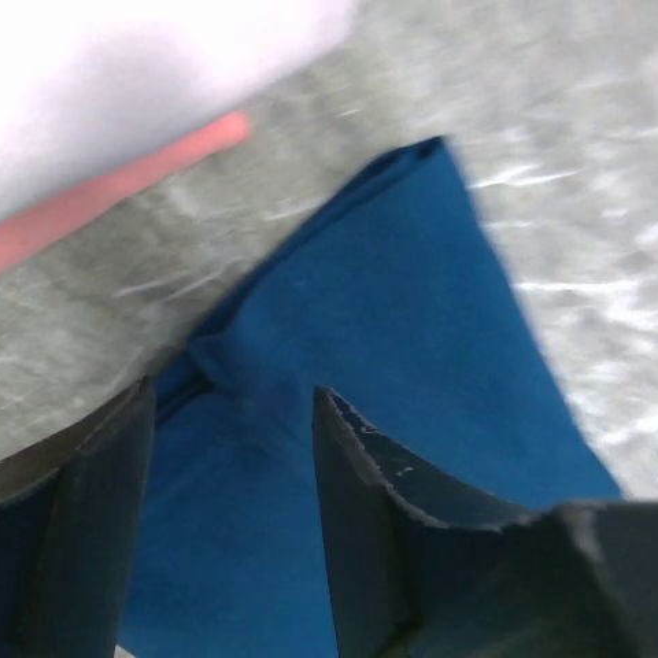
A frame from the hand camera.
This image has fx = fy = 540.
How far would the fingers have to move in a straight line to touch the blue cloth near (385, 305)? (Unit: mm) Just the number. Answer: 81
